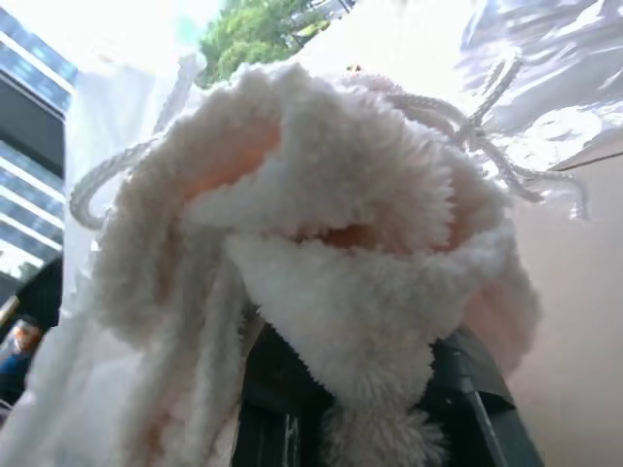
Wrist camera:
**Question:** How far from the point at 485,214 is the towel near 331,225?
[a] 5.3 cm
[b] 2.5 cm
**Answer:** b

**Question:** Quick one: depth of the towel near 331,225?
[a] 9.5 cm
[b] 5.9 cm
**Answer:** b

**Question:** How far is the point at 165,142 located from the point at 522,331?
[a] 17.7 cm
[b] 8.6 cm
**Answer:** b

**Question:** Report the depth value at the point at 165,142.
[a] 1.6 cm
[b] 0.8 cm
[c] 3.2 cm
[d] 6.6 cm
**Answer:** d

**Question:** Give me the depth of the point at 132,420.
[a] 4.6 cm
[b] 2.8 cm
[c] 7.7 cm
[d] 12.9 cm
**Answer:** c

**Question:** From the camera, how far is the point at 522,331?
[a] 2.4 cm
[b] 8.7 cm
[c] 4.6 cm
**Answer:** b

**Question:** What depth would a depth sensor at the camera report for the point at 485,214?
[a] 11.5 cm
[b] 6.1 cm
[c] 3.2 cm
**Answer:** b

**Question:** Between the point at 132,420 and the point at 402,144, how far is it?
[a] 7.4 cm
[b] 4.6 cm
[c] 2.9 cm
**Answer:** a

